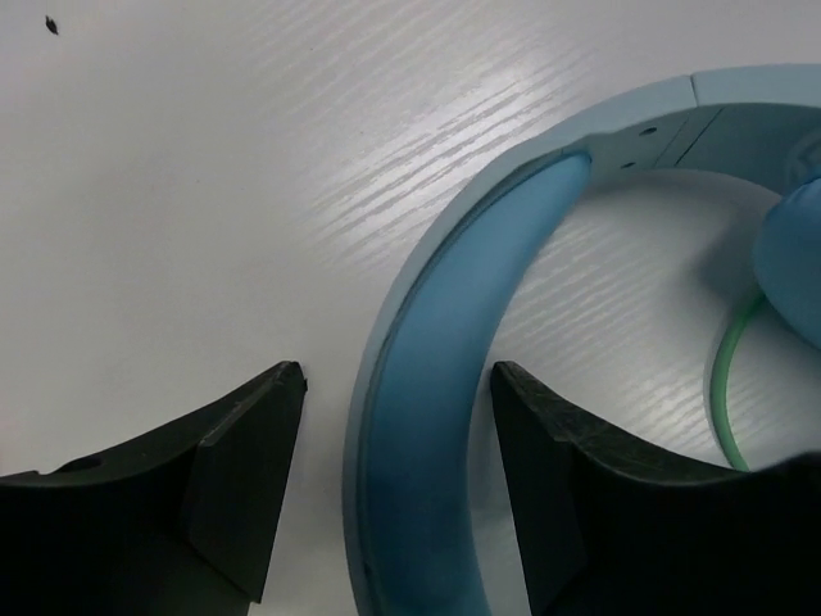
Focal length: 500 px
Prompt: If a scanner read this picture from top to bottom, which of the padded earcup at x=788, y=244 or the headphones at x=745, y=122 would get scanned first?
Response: the headphones

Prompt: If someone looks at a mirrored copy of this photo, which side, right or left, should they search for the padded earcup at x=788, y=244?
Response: left

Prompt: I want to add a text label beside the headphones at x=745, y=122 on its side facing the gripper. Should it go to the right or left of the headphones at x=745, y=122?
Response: left

